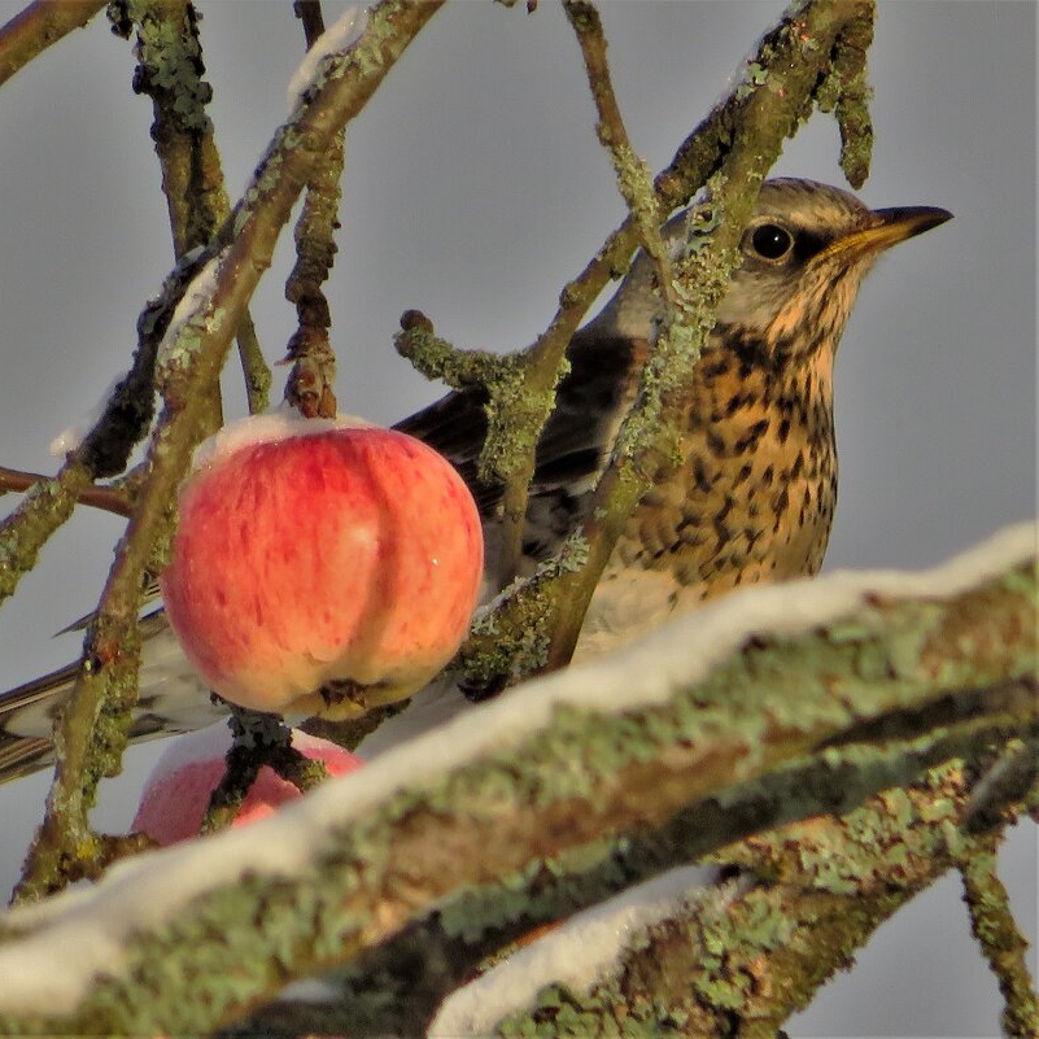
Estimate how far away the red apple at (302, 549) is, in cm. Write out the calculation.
Opposite edges: (163, 573), (484, 571)
Physical size ~ 5.9 cm
Size in the image = sqrt((484 - 163)**2 + (573 - 571)**2) = 321 px
Focal length ~ 23940 px
Distance from the camera = focal length * physical size / size in the image = 23940 * 5.9 / 321 = 440.0 cm
